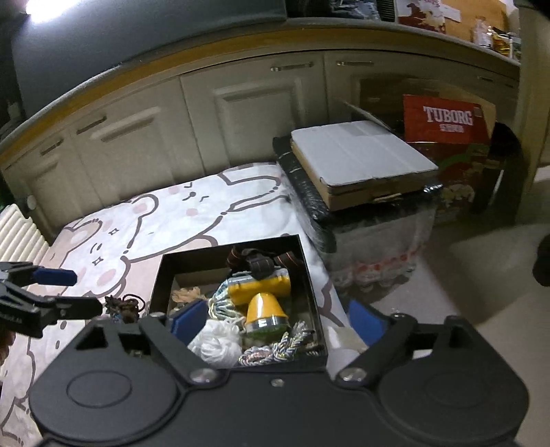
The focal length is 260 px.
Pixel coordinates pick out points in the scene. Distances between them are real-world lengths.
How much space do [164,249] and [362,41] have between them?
67.0cm

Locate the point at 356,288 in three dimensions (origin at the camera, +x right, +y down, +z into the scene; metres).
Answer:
(0.149, 0.101, 0.483)

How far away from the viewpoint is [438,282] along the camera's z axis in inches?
20.08

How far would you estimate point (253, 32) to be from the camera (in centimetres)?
42.5

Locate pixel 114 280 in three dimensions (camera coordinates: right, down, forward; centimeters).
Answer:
(-31.8, 8.1, 40.9)

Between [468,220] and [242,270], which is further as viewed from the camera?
[468,220]

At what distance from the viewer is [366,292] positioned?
1.634 feet

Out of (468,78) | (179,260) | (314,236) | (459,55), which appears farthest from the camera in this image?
(468,78)

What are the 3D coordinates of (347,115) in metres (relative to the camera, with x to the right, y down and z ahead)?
(0.182, -0.332, 0.623)

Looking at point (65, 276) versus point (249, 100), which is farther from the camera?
point (249, 100)

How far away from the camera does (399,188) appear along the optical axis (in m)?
0.34

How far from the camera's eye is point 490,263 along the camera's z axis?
1.683 ft

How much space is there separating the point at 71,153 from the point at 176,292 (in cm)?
58.3

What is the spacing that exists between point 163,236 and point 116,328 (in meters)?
0.46

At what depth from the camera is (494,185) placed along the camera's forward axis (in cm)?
58.0

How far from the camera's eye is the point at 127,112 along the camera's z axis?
1.642ft

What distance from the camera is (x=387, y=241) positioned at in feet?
1.32

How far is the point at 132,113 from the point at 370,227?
0.61 meters

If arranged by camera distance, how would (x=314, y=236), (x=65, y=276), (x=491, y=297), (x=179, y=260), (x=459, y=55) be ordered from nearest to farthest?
(x=65, y=276), (x=179, y=260), (x=314, y=236), (x=491, y=297), (x=459, y=55)

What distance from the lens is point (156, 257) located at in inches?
17.47

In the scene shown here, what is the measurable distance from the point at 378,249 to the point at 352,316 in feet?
1.01

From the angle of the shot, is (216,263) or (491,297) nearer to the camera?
(216,263)

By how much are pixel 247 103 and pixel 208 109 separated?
98 mm
